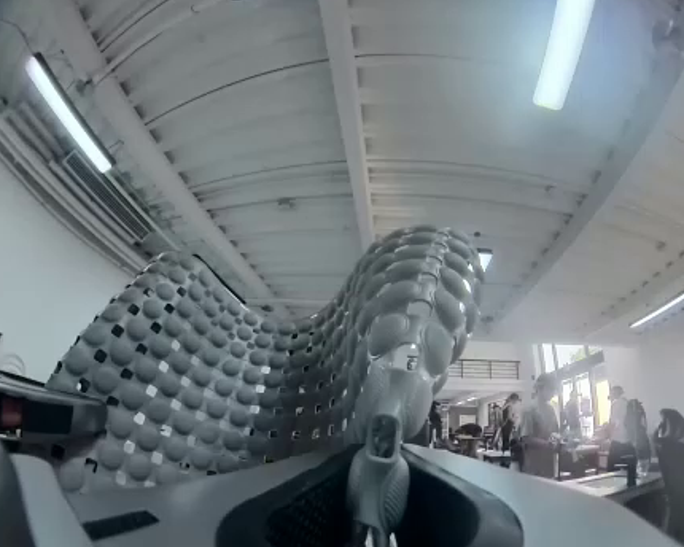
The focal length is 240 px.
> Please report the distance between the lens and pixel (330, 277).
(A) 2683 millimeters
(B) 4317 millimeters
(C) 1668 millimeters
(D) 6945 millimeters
(A)
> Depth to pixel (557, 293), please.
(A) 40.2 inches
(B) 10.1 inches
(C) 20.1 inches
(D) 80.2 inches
(D)
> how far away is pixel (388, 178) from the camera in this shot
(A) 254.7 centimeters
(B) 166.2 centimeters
(B)
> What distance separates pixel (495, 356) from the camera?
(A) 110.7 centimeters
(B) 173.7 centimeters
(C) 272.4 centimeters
(C)
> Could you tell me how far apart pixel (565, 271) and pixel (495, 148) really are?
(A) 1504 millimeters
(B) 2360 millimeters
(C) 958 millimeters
(A)
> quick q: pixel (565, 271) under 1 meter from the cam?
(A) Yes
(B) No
(B)
